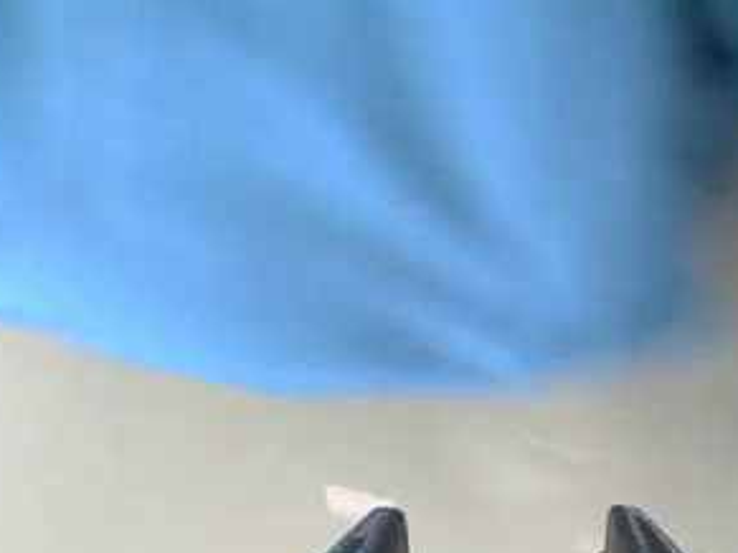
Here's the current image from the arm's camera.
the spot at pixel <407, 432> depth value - 24 cm
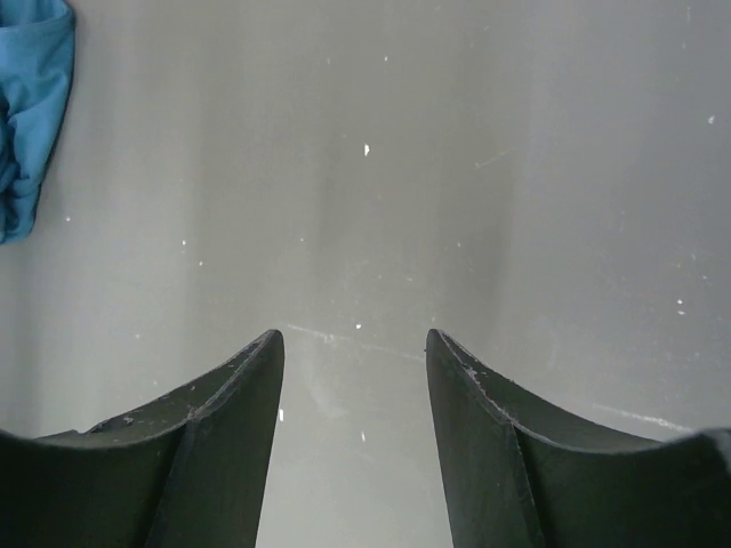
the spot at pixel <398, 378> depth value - 27 cm
